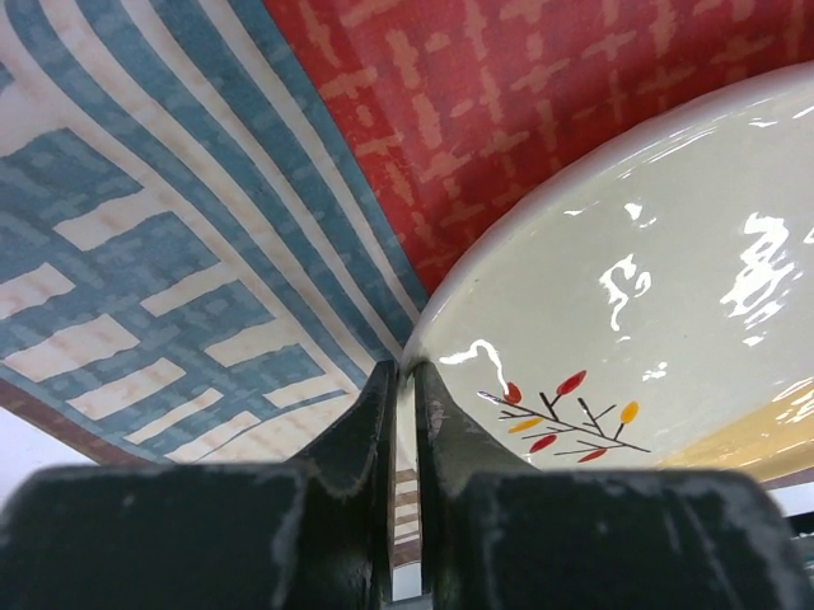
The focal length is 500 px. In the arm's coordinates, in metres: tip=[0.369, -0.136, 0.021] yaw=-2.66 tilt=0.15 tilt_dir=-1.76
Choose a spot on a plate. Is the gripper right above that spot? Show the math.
Plate: at (626, 324)
Spot straight below the gripper: (411, 364)
Error right in the picture ≈ 0.067 m
Error up in the picture ≈ 0.008 m
Picture right, in the arm's axes = (cos(yaw), sin(yaw)) = (cos(-2.66), sin(-2.66)) = (-0.886, -0.463)
Picture up, in the arm's axes = (-sin(yaw), cos(yaw)) = (0.463, -0.886)
Move = error right × picture right + error up × picture up = 0.067 × (-0.886, -0.463) + 0.008 × (0.463, -0.886) = (-0.056, -0.038) m
New position = tip + move = (0.369, -0.136) + (-0.056, -0.038) = (0.313, -0.174) m
Distance to move = √((-0.056)² + (-0.038)²) = 0.068 m
Lined up (within 0.02 m)? 0.068 ≥ 0.02, so no
